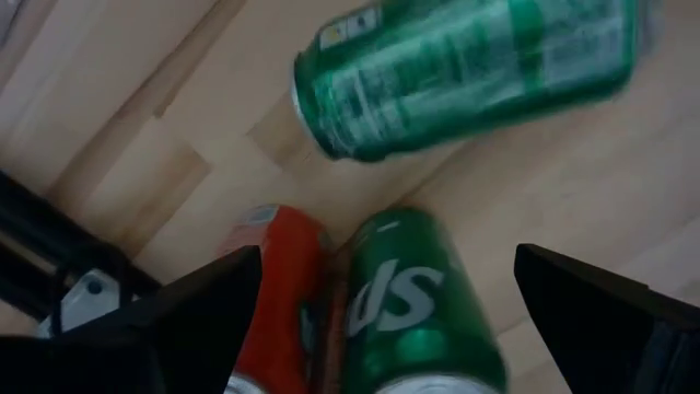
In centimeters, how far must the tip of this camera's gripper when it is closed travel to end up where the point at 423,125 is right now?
5.8

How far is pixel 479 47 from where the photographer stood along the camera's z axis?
0.395 ft

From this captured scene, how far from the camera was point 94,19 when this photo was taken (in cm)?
18.3

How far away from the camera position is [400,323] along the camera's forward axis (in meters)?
0.134

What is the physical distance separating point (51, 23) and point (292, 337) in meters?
0.204

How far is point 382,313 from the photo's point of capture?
14.2cm

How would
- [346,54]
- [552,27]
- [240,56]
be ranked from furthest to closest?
[240,56] > [346,54] > [552,27]

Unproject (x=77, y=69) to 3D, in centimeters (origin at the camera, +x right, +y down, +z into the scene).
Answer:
(-15.2, -7.2, 19.4)

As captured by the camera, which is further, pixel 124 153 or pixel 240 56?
pixel 124 153

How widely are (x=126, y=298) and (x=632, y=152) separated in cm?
32.5

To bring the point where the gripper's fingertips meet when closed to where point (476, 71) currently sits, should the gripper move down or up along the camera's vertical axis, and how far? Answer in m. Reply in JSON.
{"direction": "up", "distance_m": 0.064}

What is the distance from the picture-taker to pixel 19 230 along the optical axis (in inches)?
8.54

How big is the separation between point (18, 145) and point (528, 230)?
0.322 meters

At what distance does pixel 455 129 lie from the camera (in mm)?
139

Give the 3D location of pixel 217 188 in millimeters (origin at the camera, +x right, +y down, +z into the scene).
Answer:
(-85, -7, 222)

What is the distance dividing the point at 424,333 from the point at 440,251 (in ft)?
0.188

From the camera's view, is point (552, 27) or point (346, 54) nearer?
point (552, 27)

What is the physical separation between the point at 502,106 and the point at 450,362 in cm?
9.3

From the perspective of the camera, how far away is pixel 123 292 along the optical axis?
22.7 centimetres

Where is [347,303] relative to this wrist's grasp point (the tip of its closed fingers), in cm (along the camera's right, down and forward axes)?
(-1.3, 3.2, 6.5)

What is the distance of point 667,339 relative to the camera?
0.196 feet

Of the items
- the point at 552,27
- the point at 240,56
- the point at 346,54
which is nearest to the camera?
the point at 552,27

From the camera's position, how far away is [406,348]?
0.126 meters

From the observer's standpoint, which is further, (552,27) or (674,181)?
(674,181)

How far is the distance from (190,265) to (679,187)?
0.319 m

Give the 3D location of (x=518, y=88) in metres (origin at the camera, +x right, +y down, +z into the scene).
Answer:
(0.059, -0.040, 0.125)

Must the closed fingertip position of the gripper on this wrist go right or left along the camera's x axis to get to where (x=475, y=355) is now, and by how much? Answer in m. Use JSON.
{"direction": "right", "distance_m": 0.033}
